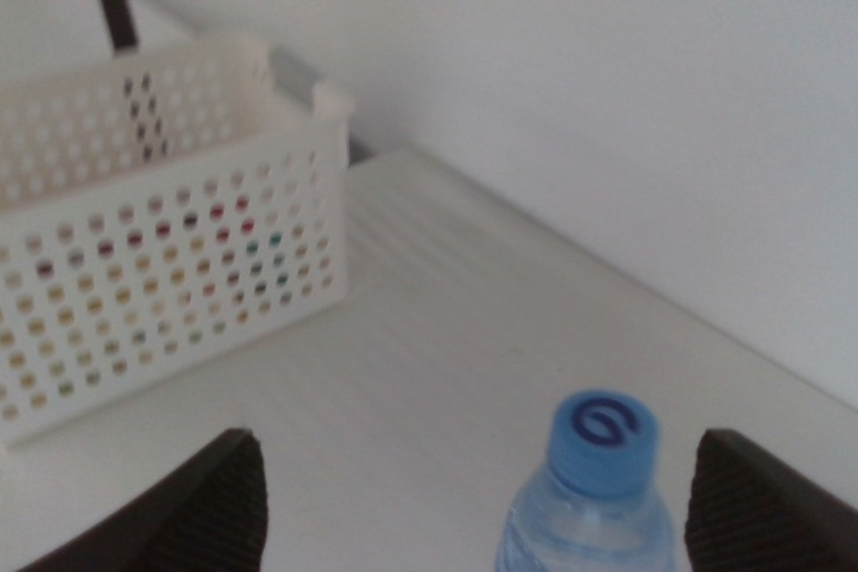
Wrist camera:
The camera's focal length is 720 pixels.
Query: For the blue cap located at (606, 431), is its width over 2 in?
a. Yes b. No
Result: b.
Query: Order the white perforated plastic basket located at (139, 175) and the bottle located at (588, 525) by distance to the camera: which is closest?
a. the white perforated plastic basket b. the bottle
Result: b.
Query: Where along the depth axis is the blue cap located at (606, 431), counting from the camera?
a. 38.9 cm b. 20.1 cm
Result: b.
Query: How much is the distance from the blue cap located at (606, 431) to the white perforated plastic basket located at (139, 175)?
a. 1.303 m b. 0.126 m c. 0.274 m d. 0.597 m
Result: c.
